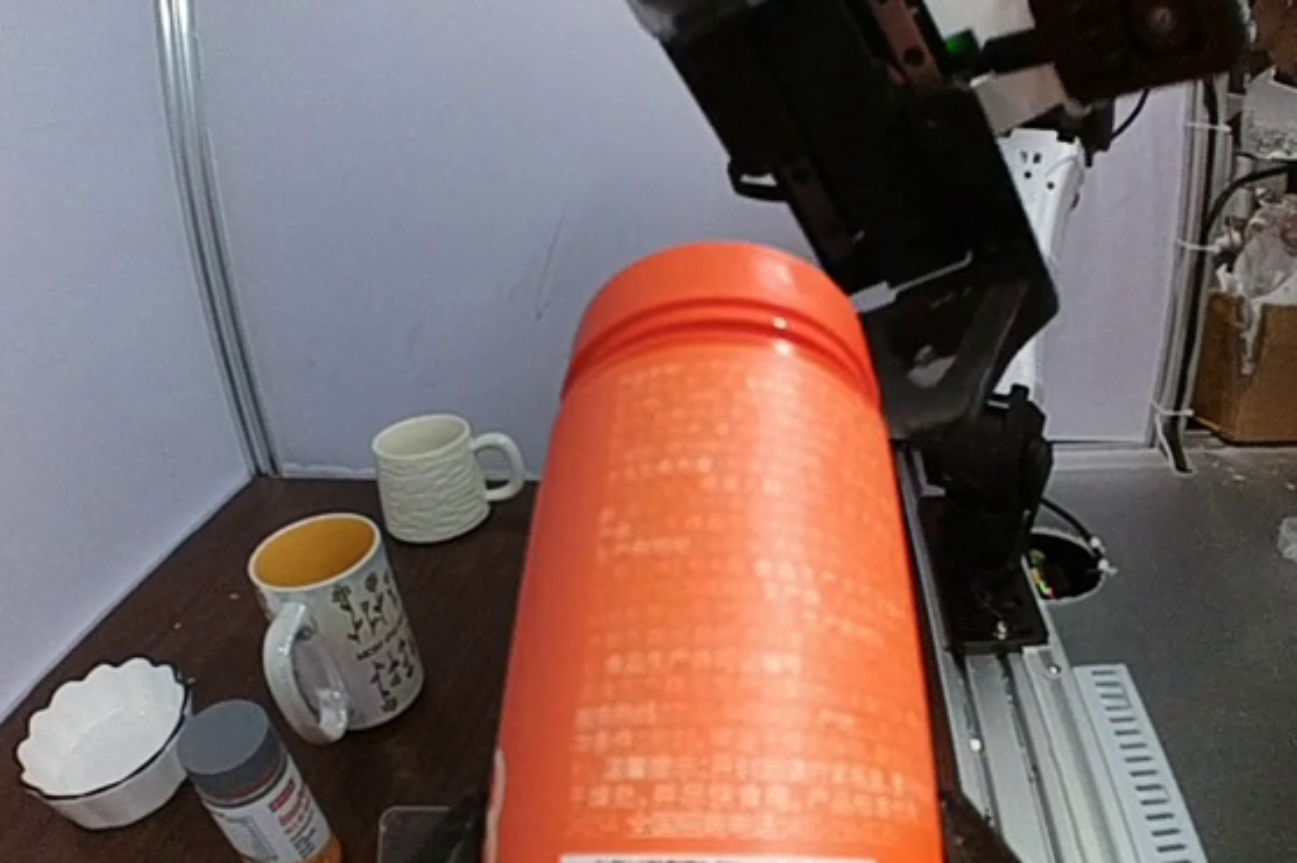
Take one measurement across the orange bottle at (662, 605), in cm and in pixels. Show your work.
Real size: about 4.4 cm
Opposite edges: (521, 605), (913, 605)
Size in the image = 913 - 521 = 392 px
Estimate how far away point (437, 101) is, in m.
0.687
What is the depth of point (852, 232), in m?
0.220
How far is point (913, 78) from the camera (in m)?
0.190
